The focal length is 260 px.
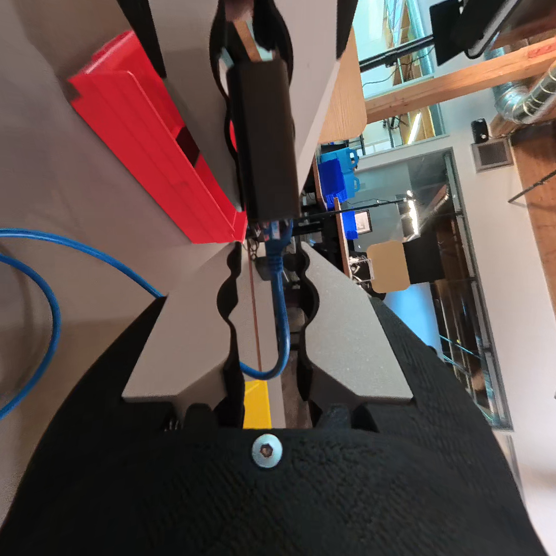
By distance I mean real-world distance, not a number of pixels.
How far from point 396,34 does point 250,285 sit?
5514 millimetres

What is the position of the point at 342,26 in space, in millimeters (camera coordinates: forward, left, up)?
(99, -24, 97)

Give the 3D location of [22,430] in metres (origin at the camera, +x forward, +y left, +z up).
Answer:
(0.225, 0.221, -0.131)

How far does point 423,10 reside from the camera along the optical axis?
3985mm

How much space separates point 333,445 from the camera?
52mm

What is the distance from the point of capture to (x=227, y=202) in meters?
0.549

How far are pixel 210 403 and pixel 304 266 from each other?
2.54 inches

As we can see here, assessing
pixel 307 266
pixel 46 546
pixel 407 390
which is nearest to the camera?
pixel 46 546

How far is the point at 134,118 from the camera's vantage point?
0.295m

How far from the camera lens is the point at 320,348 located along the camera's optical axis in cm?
7.7

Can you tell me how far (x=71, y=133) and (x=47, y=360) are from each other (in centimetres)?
25.1

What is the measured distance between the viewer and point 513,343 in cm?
343.2

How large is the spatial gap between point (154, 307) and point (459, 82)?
11.789ft

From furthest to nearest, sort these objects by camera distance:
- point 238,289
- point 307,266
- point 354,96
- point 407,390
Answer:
point 354,96
point 238,289
point 307,266
point 407,390

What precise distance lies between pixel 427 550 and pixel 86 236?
0.365m

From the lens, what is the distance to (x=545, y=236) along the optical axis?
3.320 m

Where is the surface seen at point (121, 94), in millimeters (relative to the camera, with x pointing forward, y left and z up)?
(272, 170, 199)

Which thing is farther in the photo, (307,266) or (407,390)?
(307,266)

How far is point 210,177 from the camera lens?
0.587m

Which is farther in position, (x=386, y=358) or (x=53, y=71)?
(x=53, y=71)

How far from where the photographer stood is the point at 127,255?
1.149 ft

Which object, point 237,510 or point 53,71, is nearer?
point 237,510
